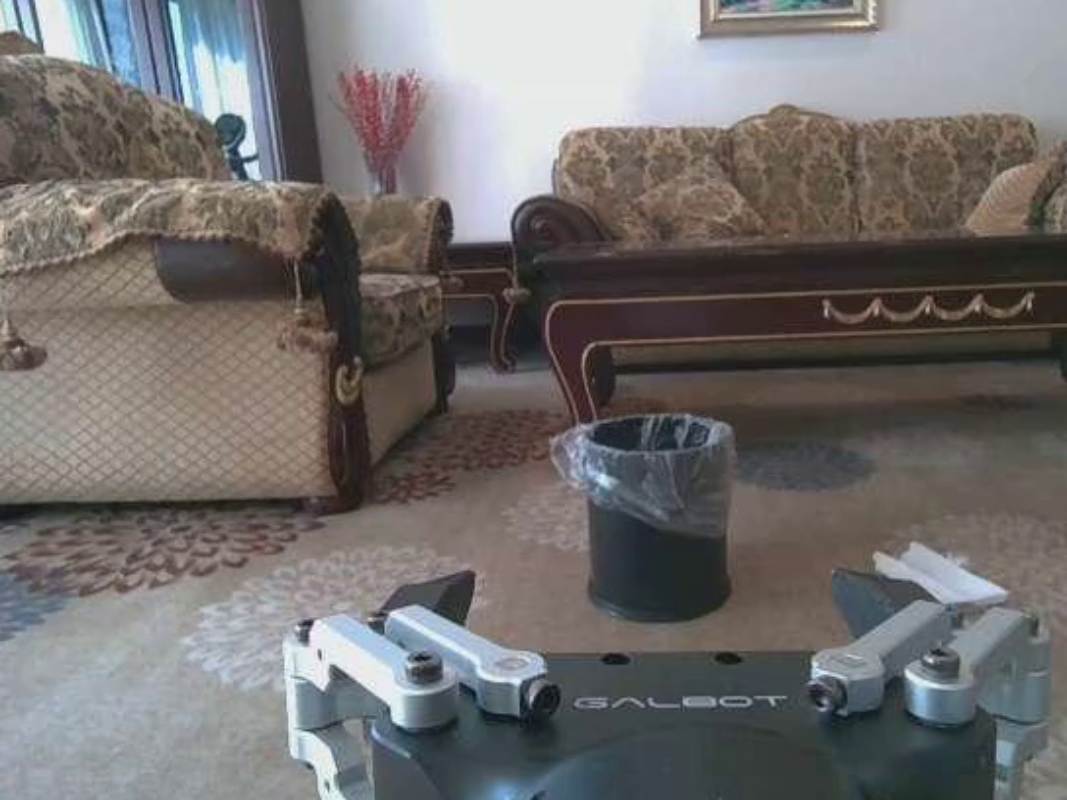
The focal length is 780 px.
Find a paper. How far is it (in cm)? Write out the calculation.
Position in the image: (940, 569)
Edge pixels: (896, 556), (997, 603)
Span in the image = √((997 - 896)² + (603 - 556)²) = 111 px
Real span ≈ 18.1 cm
Distance = focal length × real span / span in the image = 780 × 18.1 / 111 = 127.2 cm
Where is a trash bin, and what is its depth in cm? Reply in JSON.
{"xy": [660, 514], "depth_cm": 108.9}
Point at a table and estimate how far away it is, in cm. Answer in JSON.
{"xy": [869, 281], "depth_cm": 166.7}
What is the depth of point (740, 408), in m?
2.366
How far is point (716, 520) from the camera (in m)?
1.129
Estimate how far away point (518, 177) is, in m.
3.661
